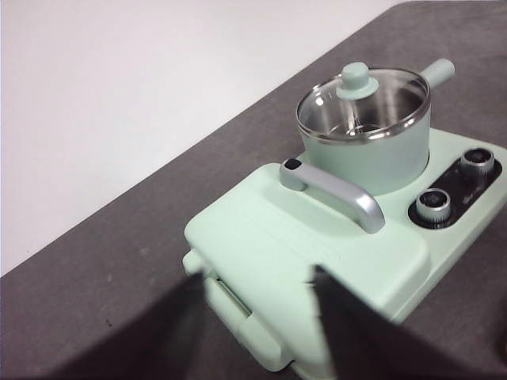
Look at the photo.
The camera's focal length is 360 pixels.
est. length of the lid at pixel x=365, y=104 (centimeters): 16.0
